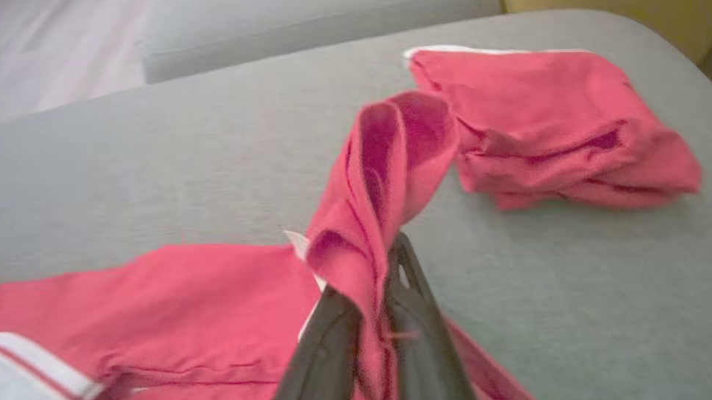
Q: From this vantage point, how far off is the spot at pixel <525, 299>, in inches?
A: 8.0 in.
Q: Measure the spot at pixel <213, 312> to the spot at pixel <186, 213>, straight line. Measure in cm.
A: 9.1 cm.
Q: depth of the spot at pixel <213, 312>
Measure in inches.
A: 8.5 in.
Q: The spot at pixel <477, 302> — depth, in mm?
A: 207 mm.
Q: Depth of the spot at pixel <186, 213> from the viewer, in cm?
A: 27.5 cm.
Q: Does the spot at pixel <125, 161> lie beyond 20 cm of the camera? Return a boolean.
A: True
